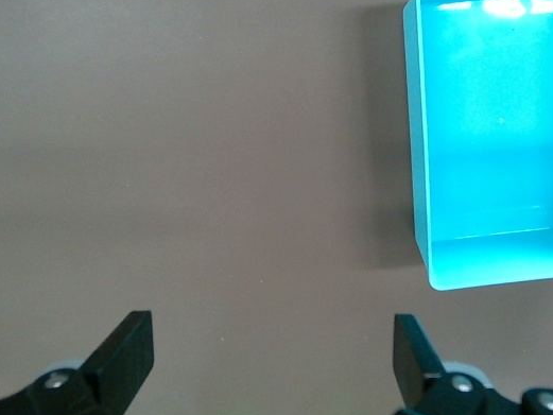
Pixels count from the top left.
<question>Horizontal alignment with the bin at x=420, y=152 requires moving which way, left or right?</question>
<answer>right</answer>
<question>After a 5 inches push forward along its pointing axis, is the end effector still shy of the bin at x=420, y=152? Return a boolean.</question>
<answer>true</answer>
